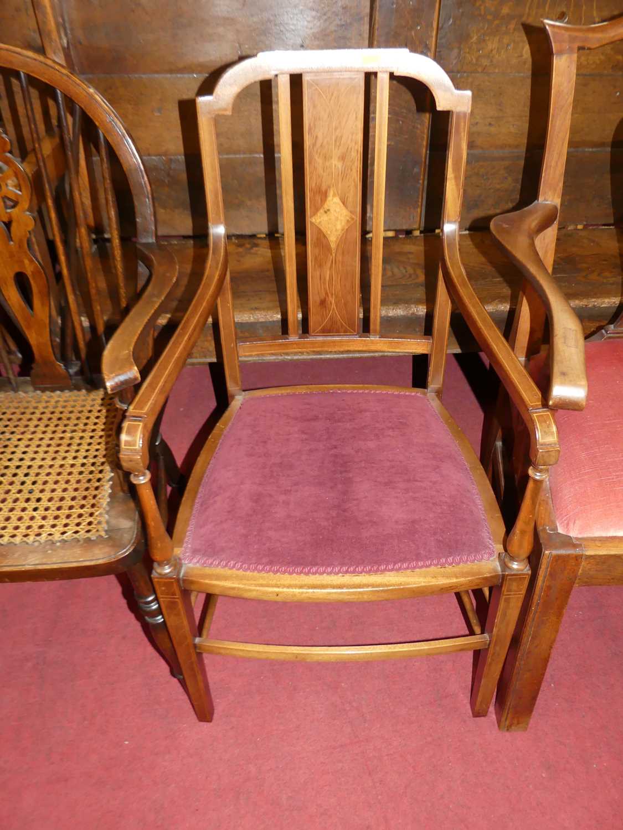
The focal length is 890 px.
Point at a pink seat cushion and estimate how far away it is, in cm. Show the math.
Position in the image: (336, 489)
Endpoints: (199, 489), (473, 487)
Size in the image = √((473 - 199)² + (489 - 487)²) = 274 px
Actual size ≈ 41.6 cm
Distance = focal length × actual size / size in the image = 890 × 41.6 / 274 = 135.1 cm
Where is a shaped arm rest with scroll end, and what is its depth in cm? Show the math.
Position in the image: (171, 359)
Endpoints: (124, 466), (224, 227)
Size in the image = √((224 - 124)² + (466 - 227)²) = 259 px
Actual size ≈ 36.2 cm
Distance = focal length × actual size / size in the image = 890 × 36.2 / 259 = 124.4 cm
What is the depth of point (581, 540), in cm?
127.3
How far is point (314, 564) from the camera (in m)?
1.265
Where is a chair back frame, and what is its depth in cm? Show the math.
Position in the image: (334, 198)
Endpoints: (331, 353), (336, 51)
Size in the image = √((336 - 331)² + (353 - 51)²) = 302 px
Actual size ≈ 49.8 cm
Distance = focal length × actual size / size in the image = 890 × 49.8 / 302 = 146.8 cm
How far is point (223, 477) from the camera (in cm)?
138.8
